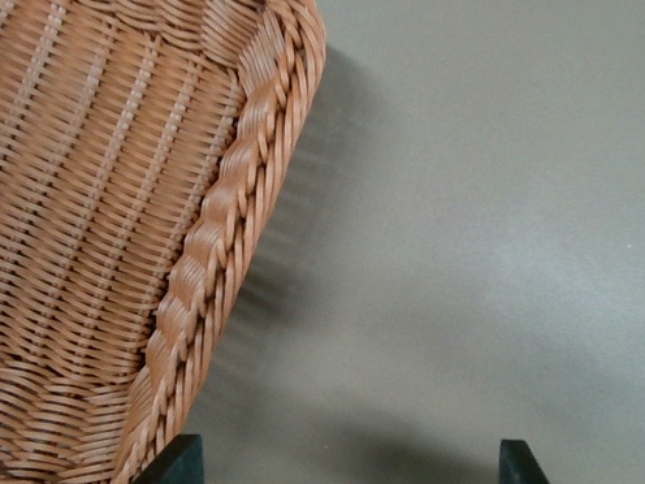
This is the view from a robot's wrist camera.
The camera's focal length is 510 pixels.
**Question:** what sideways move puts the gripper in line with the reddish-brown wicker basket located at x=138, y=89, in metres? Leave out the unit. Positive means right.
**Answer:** -0.107

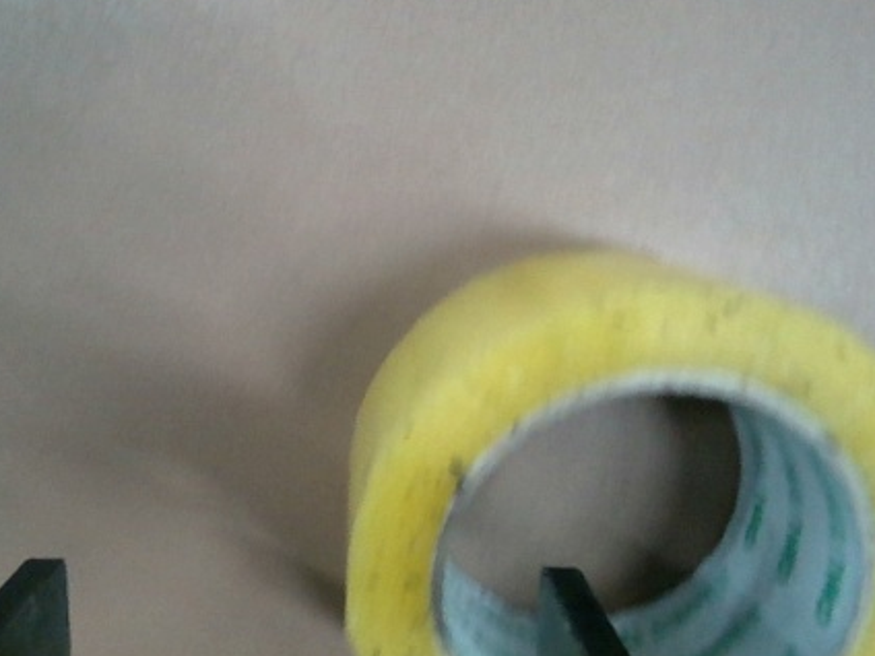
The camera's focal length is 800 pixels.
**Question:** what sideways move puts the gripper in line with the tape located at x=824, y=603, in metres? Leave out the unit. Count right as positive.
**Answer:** 0.103

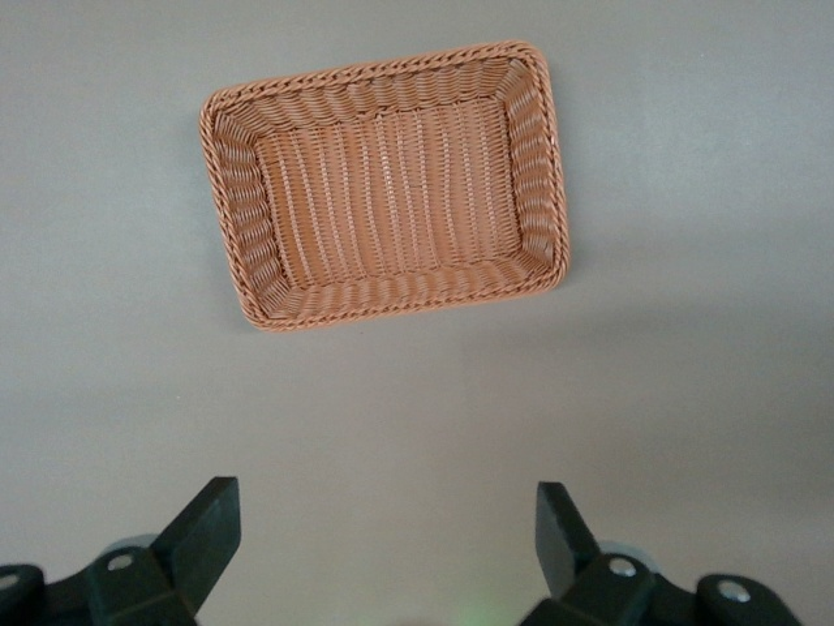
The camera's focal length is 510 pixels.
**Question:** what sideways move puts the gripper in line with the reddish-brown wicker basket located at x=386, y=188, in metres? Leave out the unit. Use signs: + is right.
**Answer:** -0.029

